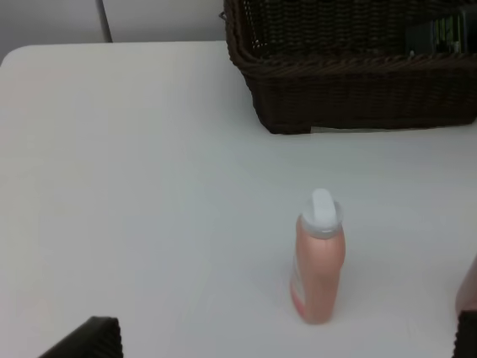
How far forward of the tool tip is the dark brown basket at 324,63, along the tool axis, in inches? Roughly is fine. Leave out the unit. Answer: 14
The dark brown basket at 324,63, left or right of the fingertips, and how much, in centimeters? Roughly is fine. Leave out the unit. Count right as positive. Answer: 4
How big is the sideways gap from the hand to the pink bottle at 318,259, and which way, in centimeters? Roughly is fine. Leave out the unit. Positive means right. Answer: 3
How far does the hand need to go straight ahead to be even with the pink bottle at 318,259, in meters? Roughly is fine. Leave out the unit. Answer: 0.20
